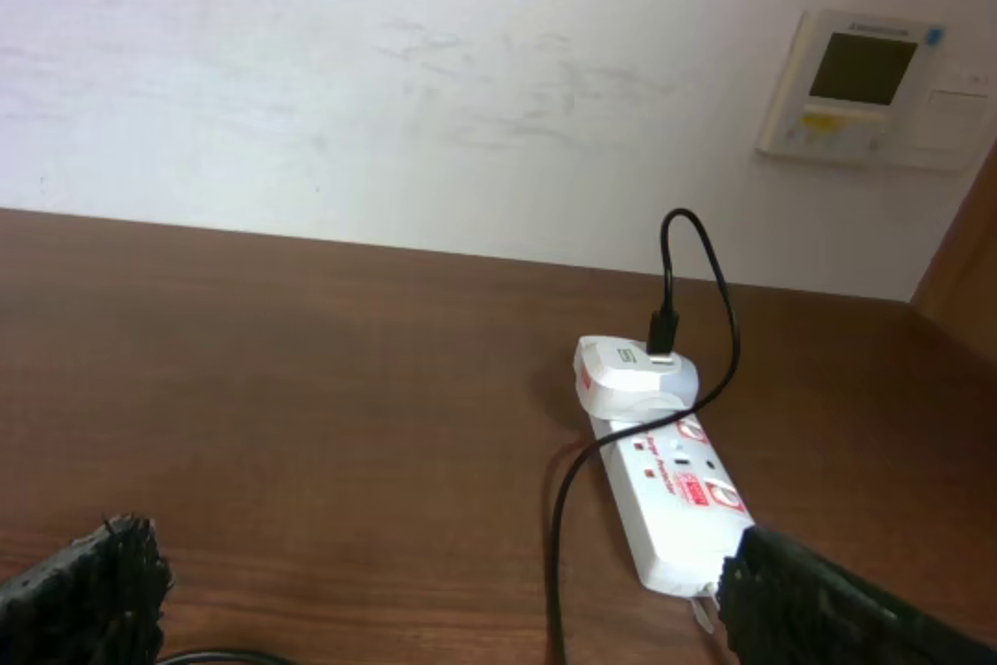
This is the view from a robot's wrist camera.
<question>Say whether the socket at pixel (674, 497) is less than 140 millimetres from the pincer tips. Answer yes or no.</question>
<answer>No.</answer>
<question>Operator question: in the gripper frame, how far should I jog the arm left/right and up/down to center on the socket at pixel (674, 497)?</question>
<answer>Right by 115 millimetres and down by 137 millimetres.</answer>
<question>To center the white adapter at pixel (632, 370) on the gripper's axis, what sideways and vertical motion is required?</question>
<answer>Right by 106 millimetres and down by 98 millimetres.</answer>
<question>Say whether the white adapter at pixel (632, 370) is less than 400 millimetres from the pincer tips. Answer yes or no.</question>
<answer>Yes.</answer>
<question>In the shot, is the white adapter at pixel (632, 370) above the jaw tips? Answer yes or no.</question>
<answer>Yes.</answer>
